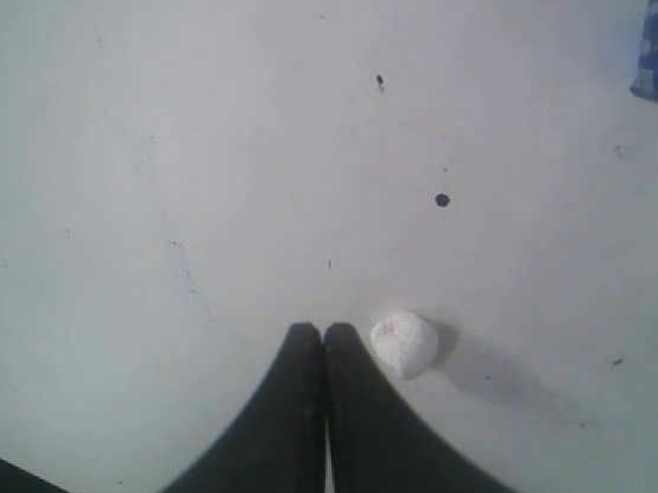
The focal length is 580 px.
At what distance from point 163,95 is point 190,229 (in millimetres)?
48

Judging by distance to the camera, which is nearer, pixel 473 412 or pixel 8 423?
pixel 473 412

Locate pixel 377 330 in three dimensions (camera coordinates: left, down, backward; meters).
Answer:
(-0.016, 0.029, -0.201)

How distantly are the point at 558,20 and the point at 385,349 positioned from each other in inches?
4.38

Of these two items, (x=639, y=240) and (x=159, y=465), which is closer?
(x=639, y=240)

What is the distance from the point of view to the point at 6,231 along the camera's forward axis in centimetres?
23.2

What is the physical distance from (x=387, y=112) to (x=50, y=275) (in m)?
0.150

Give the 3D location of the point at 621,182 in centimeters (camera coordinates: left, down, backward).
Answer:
(-8.4, -1.9, -17.1)

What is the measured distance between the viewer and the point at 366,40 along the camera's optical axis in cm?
17.5

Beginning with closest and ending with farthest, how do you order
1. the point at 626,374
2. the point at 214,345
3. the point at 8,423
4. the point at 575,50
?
1. the point at 575,50
2. the point at 626,374
3. the point at 214,345
4. the point at 8,423

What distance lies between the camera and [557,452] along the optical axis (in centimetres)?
20.4

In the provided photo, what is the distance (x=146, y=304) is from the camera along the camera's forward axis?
0.745 ft

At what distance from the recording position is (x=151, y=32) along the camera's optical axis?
0.191m

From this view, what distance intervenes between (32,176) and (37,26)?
0.182 feet

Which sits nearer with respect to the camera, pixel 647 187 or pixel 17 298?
pixel 647 187

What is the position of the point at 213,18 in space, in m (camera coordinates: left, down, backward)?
(0.037, -0.073, -0.184)

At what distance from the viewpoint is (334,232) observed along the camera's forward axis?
19.8 centimetres

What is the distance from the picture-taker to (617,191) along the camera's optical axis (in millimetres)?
172

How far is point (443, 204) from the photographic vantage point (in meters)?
0.186

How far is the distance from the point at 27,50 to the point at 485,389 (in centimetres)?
19.8

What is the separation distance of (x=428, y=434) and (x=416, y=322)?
11.6 centimetres

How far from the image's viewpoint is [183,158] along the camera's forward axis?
203 millimetres

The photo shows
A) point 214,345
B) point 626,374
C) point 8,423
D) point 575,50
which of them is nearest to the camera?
point 575,50
